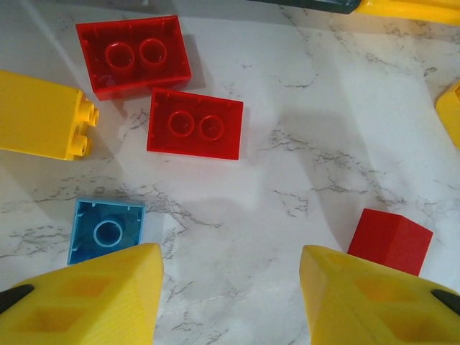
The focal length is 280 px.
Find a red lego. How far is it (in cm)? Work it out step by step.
Location: (134, 55)
Opposite edges: (86, 62), (185, 49)
Apparent size = sqrt((185 - 86)^2 + (62 - 49)^2) = 100 px
Actual size: about 4.7 cm
Distance from the camera = focal length * actual size / apparent size = 280 * 4.7 / 100 = 13.2 cm
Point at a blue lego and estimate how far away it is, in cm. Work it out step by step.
Location: (108, 226)
Opposite edges: (73, 230), (140, 237)
Apparent size = sqrt((140 - 73)^2 + (237 - 230)^2) = 67 px
Actual size: about 3.1 cm
Distance from the camera = focal length * actual size / apparent size = 280 * 3.1 / 67 = 13.0 cm
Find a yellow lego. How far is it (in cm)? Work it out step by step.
Location: (45, 115)
Opposite edges: (38, 154), (51, 83)
Apparent size = sqrt((51 - 38)^2 + (154 - 83)^2) = 72 px
Actual size: about 3.1 cm
Distance from the camera = focal length * actual size / apparent size = 280 * 3.1 / 72 = 12.1 cm
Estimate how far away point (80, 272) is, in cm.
7.1
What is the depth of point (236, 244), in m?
0.177
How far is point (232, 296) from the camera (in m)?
0.177
